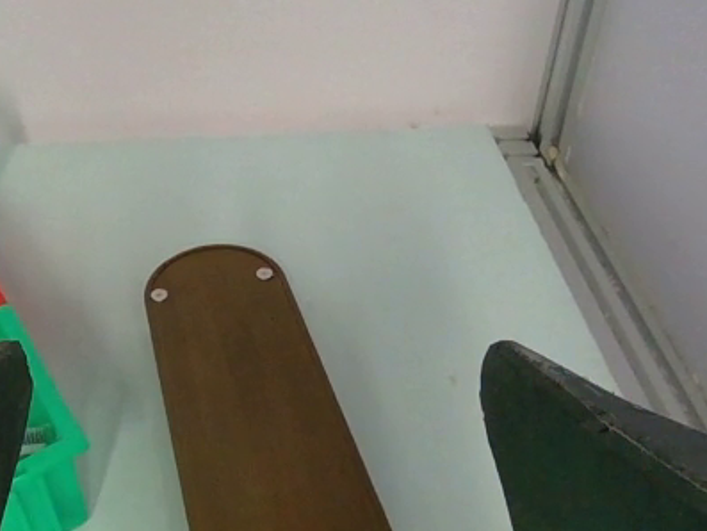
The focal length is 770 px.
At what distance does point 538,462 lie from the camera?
0.404 ft

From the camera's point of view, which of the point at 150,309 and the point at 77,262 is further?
the point at 77,262

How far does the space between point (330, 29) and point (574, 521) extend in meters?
0.653

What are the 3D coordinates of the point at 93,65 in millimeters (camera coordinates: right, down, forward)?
(-245, -189, 697)

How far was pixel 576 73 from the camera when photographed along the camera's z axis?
0.742m

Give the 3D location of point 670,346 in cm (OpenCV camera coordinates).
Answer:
(22.9, 5.9, 59.3)

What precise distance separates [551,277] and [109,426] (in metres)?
0.342

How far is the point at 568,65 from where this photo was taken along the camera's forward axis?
740 mm

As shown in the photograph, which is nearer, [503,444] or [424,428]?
[503,444]

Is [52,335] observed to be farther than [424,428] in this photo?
Yes

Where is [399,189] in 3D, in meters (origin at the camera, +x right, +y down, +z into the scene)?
(0.038, -0.066, 0.680)

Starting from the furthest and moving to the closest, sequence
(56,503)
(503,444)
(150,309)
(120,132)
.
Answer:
(120,132), (150,309), (56,503), (503,444)

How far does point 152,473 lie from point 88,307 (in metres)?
0.157

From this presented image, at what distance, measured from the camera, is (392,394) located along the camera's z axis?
0.502 metres

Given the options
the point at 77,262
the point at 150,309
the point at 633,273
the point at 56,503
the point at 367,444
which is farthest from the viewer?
the point at 633,273

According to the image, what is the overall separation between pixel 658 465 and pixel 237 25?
66.4cm

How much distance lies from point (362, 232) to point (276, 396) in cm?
20.3

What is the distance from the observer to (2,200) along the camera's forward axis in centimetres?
64.1

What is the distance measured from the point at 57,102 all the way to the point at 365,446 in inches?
18.41

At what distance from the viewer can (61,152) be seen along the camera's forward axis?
706 millimetres

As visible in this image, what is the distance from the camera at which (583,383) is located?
121 mm

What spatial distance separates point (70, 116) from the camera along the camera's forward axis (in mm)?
726

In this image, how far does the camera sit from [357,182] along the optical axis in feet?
2.242
